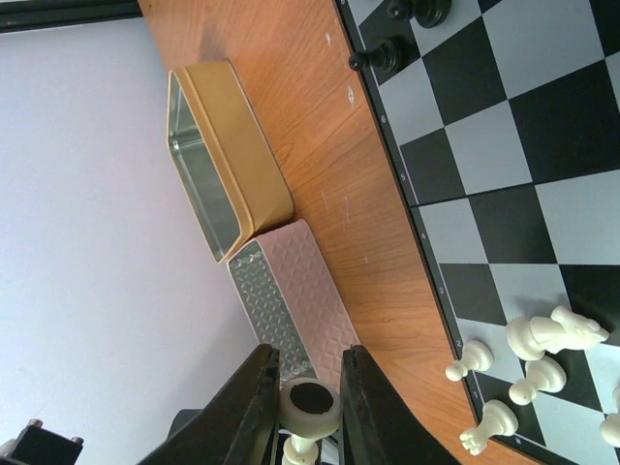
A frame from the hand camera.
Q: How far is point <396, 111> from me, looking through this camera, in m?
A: 0.188m
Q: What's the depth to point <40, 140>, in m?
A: 0.589m
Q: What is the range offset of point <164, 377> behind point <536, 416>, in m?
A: 0.434m
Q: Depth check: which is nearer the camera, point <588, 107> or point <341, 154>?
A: point <588, 107>
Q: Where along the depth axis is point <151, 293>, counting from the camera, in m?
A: 0.621m
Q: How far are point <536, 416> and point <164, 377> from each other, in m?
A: 0.574m
